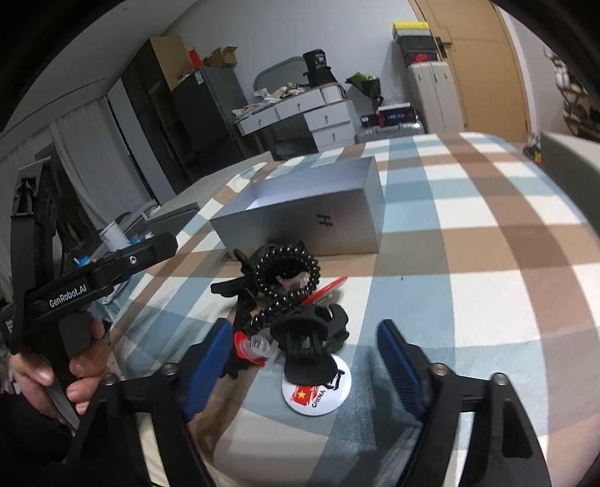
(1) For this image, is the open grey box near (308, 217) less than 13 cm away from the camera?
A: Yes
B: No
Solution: B: No
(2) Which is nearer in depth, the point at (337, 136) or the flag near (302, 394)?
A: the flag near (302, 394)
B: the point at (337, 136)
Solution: A: the flag near (302, 394)
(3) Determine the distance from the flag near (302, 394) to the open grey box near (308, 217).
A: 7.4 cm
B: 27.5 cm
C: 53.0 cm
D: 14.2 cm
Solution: D: 14.2 cm
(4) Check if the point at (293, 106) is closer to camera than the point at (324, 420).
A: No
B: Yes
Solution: A: No
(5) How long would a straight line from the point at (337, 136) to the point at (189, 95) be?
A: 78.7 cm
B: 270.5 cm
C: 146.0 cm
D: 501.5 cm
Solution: C: 146.0 cm
